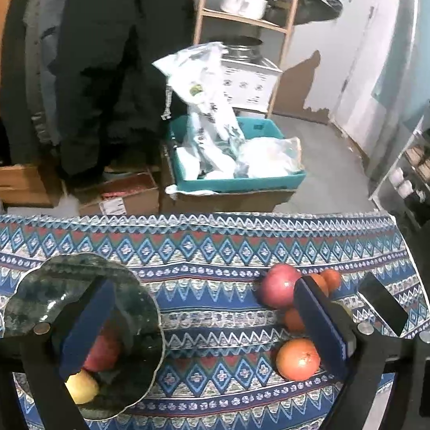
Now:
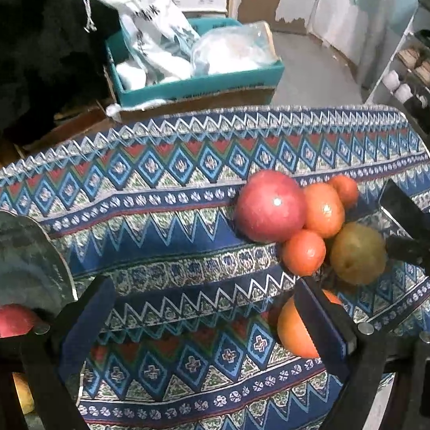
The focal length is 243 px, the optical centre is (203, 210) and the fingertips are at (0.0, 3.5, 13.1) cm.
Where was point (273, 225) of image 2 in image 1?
[282, 298]
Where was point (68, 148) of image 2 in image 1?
[148, 219]
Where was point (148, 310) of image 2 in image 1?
[199, 338]
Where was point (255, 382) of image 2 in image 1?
[258, 393]
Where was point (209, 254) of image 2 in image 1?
[239, 310]
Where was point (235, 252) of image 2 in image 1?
[254, 311]
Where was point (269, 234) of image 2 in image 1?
[279, 302]
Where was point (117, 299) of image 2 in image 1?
[180, 329]
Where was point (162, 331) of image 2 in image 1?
[207, 352]
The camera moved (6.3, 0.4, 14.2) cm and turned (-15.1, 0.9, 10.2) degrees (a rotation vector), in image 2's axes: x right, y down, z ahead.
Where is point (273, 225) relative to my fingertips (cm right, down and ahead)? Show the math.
Same point in image 1: (282, 298)
Lens distortion: too large to triangulate
Depth by eye ≈ 20.4 cm
Right of the camera ≈ 6.1 cm
Down from the camera ≈ 1.3 cm
From the fingertips = (right, down, depth) − fingertips = (6.1, 1.3, 20.4) − (0.0, 3.5, 13.1) = (6.1, -2.2, 7.3) cm
Between the fingers? no
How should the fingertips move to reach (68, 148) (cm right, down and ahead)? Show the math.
Same point in image 1: (148, 219)
Lens distortion: too large to triangulate
Depth by eye ≈ 26.6 cm
Right of the camera ≈ -17.1 cm
Down from the camera ≈ -7.9 cm
From the fingertips = (right, down, depth) − fingertips = (-17.1, -7.9, 26.6) − (0.0, 3.5, 13.1) = (-17.1, -11.4, 13.5) cm
Between the fingers? no
